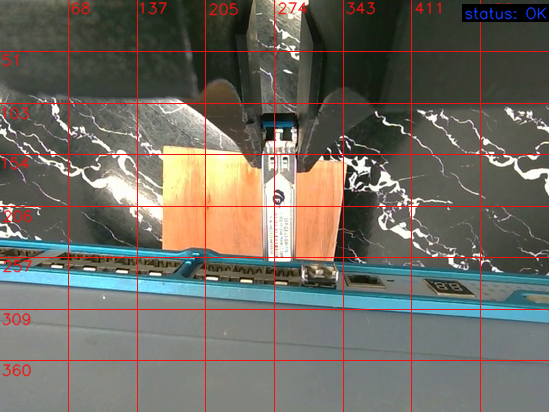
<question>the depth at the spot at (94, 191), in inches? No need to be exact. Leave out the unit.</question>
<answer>17</answer>
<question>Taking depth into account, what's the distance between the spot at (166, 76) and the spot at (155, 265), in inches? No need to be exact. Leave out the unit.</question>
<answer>5</answer>
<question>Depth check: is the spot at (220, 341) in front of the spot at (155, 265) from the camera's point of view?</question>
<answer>yes</answer>
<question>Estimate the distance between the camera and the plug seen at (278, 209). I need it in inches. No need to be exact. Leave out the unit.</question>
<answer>5</answer>
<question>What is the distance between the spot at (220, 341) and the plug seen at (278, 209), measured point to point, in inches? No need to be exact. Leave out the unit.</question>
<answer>2</answer>
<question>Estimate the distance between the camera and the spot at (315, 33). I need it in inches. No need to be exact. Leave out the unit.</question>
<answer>3</answer>
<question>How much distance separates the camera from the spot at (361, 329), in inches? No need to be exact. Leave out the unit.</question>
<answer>5</answer>
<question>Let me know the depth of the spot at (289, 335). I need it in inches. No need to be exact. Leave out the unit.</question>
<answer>5</answer>
